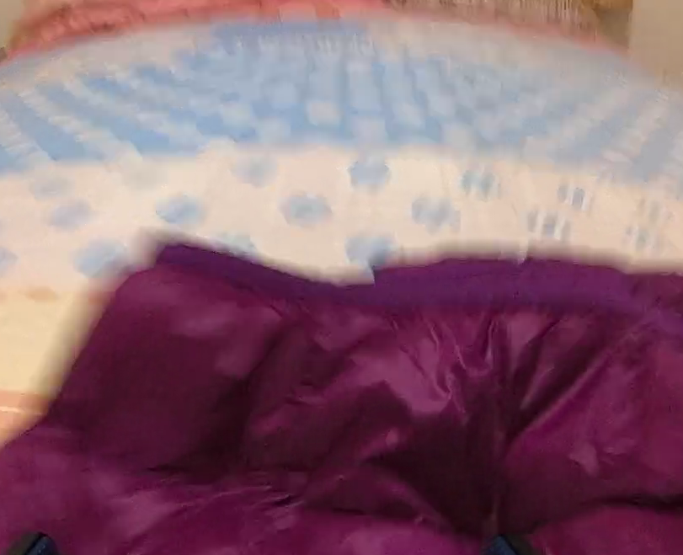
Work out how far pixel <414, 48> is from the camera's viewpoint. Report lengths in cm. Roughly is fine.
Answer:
70 centimetres
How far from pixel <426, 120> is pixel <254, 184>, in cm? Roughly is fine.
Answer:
19 centimetres
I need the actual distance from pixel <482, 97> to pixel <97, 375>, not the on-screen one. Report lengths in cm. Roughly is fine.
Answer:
50 centimetres
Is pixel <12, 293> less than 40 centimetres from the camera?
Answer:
yes
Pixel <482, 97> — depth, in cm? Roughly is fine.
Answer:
51 centimetres
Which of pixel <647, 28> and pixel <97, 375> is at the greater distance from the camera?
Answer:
pixel <647, 28>
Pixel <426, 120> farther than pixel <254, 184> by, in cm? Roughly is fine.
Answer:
11 centimetres
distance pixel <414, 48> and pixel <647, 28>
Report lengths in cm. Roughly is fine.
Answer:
136 centimetres
